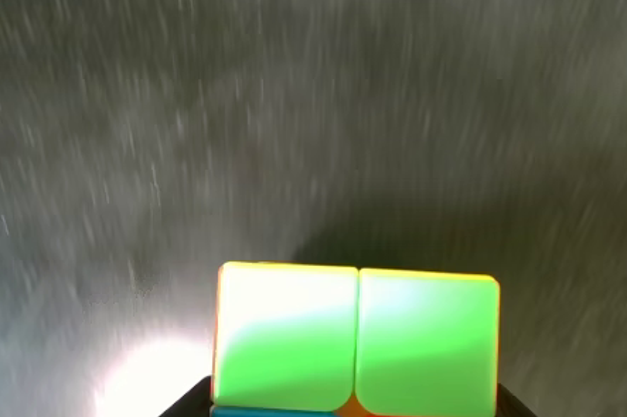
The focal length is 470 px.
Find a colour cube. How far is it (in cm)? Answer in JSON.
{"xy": [355, 361], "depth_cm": 8.5}
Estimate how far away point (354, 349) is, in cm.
8.5
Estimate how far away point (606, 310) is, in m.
0.140
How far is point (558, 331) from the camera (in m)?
0.139
